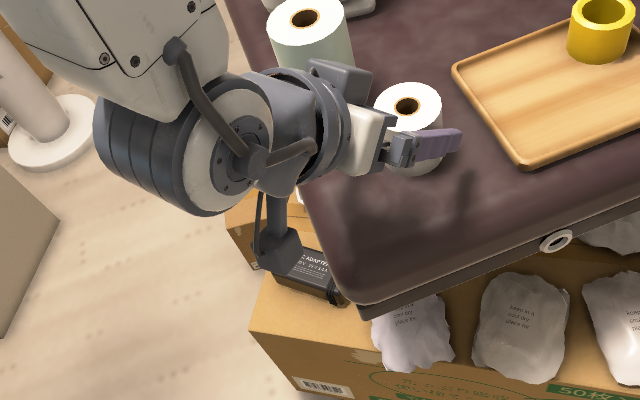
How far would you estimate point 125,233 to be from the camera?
131.9cm

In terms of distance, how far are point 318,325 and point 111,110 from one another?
1.890 ft

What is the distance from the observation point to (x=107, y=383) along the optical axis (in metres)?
1.115

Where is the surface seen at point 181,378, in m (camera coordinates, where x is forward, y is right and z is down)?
(1.089, -0.264, 0.340)

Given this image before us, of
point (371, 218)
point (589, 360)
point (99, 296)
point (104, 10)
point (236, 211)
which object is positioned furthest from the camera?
point (99, 296)

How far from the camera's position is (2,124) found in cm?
154.8

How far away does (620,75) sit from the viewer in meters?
0.514

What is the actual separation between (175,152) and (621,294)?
2.083 feet

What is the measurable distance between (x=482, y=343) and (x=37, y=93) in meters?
1.224

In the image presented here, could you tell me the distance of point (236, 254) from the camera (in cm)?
122.3

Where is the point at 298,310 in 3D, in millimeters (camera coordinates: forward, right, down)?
(797, -30, 154)

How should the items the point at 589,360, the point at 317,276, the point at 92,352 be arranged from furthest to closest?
the point at 92,352 > the point at 317,276 > the point at 589,360

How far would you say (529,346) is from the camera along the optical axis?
67.6 centimetres

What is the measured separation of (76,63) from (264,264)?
19.8 cm

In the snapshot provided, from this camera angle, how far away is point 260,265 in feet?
1.215

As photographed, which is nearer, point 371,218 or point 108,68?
point 108,68

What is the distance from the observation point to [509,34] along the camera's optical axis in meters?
0.579

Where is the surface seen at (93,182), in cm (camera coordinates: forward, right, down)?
(143.4, -56.8, -4.4)

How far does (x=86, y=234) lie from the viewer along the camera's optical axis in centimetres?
134.2

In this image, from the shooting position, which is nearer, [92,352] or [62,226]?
[92,352]

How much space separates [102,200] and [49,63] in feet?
4.118

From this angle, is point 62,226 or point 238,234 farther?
point 62,226

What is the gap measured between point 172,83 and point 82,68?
34 millimetres
